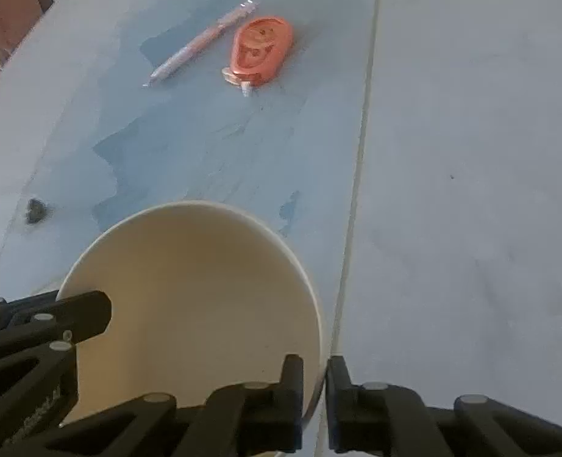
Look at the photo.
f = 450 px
proximity winner pixel (462, 411) vs pixel (141, 301)	Pixel (462, 411).
pixel (481, 169) observed depth	29 centimetres.
camera depth of pixel (539, 68)	33 centimetres.
less depth (pixel (392, 227) vs pixel (284, 22))	Pixel (392, 227).
pixel (548, 262) range from camera	25 centimetres.
3D dist pixel (481, 169) to pixel (548, 262)	8 centimetres.
